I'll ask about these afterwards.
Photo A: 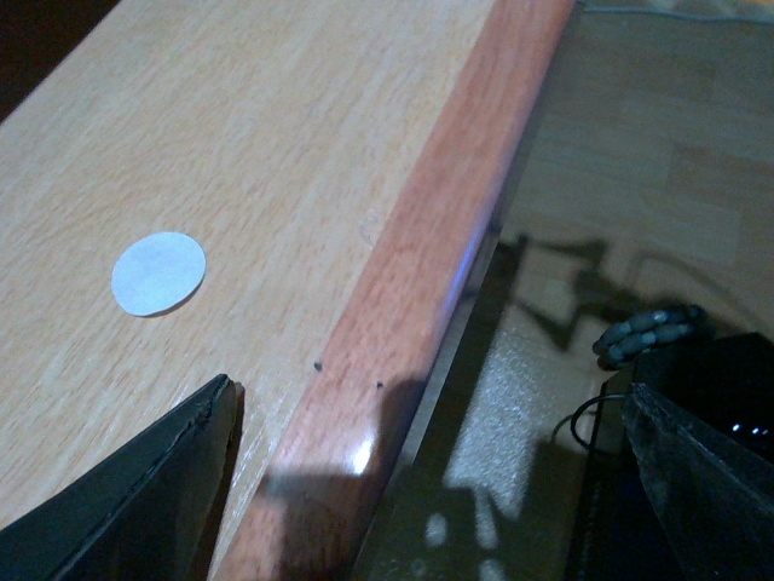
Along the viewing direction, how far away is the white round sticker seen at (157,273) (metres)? 0.126
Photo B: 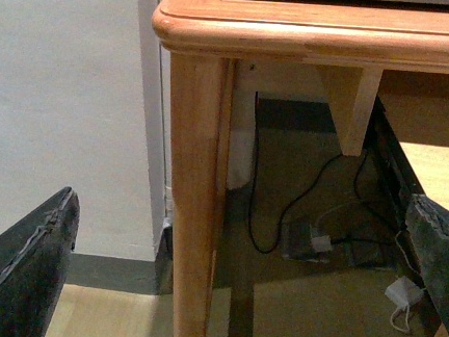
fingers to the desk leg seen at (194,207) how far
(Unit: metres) 0.282
